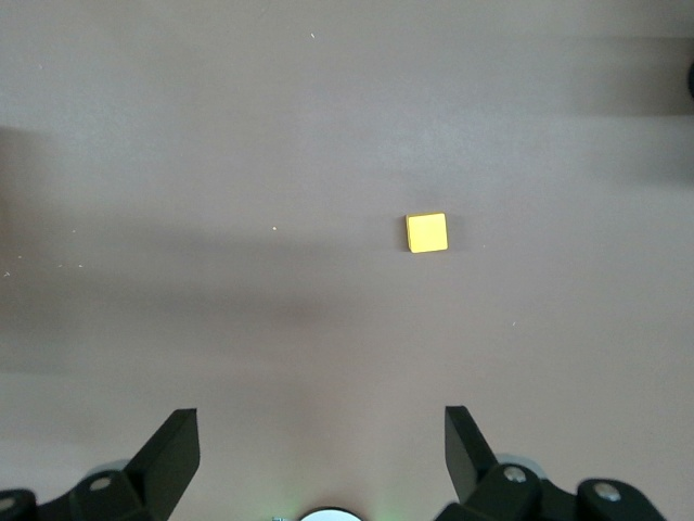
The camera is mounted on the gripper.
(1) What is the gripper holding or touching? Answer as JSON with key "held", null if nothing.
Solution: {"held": null}
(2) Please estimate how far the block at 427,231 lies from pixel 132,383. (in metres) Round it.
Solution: 0.54 m
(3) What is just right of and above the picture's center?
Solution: a small yellow block
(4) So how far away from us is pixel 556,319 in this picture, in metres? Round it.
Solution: 0.64 m
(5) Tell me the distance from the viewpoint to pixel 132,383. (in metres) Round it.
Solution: 0.69 m
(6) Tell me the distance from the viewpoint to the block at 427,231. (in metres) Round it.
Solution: 0.57 m
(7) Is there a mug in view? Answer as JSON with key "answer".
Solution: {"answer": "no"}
